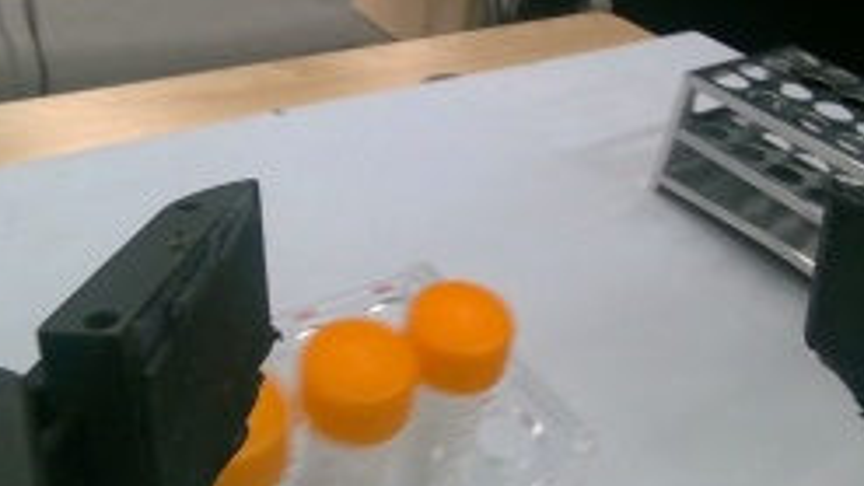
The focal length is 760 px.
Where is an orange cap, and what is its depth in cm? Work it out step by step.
Pixel: (362, 368)
Opposite edges: (360, 319), (360, 442)
Span in the image = 442 - 319 = 123 px
True span ≈ 2.1 cm
Distance from the camera = focal length × true span / span in the image = 760 × 2.1 / 123 = 13.0 cm
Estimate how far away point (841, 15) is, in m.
1.14
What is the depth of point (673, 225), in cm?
40.0
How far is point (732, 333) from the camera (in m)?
0.34
